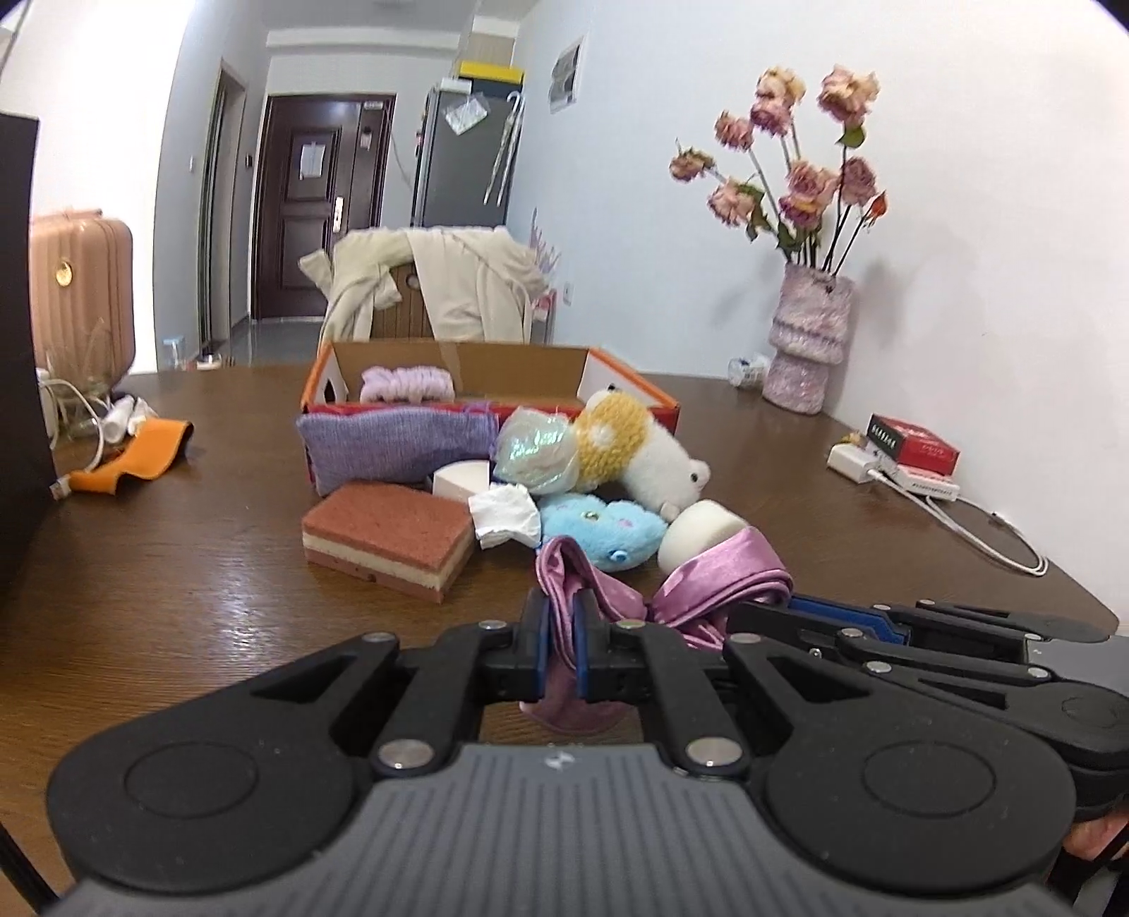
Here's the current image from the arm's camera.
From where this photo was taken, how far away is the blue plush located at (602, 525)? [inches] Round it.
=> Approximately 13 in
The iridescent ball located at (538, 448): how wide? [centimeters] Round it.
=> Approximately 5 cm
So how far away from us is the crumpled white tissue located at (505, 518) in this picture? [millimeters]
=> Approximately 322 mm
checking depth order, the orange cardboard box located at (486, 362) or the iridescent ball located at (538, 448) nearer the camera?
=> The iridescent ball
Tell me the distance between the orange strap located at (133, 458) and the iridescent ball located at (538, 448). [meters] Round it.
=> Approximately 0.37 m
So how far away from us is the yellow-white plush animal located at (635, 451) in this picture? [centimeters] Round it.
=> Approximately 38 cm
